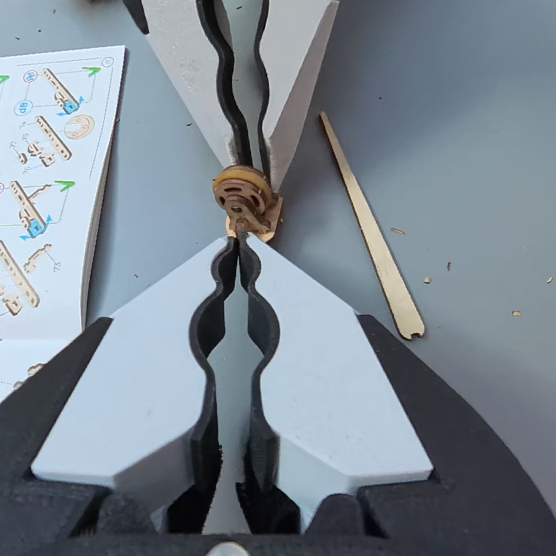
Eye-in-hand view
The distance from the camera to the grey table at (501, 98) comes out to 19.2 centimeters.
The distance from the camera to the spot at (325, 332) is 9.3 centimeters.
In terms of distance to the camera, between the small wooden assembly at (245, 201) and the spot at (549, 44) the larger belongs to the spot at (549, 44).
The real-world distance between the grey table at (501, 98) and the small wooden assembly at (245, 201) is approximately 12.6 centimeters.
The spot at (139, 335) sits 8.8 centimeters from the camera.
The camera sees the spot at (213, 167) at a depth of 18.7 centimeters.
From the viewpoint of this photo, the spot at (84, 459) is 6.4 centimeters away.
